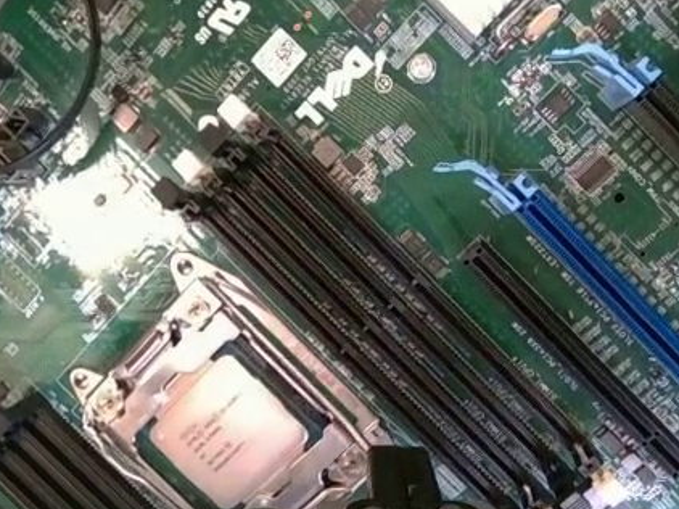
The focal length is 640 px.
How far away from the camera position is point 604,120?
7.00 inches

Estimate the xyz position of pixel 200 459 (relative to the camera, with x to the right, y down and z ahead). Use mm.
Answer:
(-45, 67, 202)

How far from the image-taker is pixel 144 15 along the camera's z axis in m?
0.195

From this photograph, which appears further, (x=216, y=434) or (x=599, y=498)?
(x=216, y=434)

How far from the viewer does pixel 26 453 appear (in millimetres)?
217

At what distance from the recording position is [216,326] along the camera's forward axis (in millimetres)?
196

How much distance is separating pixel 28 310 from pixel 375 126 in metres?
0.132

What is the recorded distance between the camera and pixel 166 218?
0.201m

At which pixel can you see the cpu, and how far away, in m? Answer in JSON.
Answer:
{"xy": [224, 426], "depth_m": 0.199}

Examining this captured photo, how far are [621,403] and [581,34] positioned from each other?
0.103 meters

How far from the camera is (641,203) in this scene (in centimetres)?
17.9

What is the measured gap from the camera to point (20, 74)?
8.01 inches

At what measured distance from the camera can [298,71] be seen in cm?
19.0

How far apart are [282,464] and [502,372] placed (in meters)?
0.075

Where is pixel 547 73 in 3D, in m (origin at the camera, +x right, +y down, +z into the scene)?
(0.058, -0.050, 0.179)

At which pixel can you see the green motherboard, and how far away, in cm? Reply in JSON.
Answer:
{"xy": [589, 148], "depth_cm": 17.9}

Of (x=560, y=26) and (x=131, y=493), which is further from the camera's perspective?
(x=131, y=493)

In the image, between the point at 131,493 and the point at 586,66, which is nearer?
the point at 586,66

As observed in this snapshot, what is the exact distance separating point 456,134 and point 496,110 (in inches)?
0.51
